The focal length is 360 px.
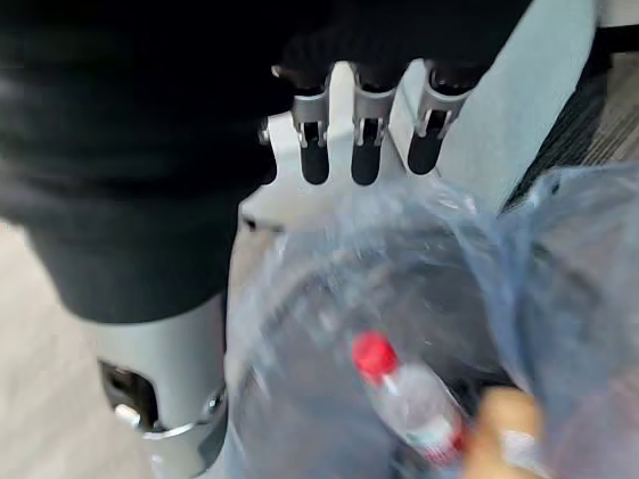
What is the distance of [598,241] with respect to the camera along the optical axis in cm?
15.9

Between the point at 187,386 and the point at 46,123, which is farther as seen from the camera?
the point at 187,386

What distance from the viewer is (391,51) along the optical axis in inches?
2.46

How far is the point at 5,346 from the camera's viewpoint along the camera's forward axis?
1.00m

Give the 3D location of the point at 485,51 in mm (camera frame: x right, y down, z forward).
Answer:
(31, -35, 69)

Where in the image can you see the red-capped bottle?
[414, 406]

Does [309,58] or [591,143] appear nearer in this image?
[309,58]

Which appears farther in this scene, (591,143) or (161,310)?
(591,143)

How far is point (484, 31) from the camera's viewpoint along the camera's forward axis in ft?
0.20

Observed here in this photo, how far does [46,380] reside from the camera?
2.534 feet

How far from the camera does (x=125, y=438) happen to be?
54.1 centimetres

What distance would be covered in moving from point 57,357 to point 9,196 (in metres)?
1.02

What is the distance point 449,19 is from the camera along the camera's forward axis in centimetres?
5.9

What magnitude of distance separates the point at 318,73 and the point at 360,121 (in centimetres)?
9.7

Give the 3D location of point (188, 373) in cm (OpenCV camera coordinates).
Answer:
(-3.3, 3.4, 8.7)

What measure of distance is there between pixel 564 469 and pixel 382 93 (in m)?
0.21

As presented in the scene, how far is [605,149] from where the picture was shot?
48.1cm
